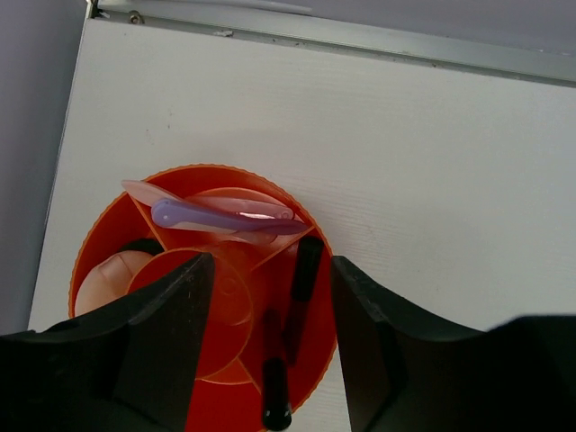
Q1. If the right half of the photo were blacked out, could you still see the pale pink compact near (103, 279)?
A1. yes

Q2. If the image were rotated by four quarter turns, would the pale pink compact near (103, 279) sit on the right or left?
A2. left

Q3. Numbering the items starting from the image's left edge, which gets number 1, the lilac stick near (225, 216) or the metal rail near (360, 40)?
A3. the lilac stick

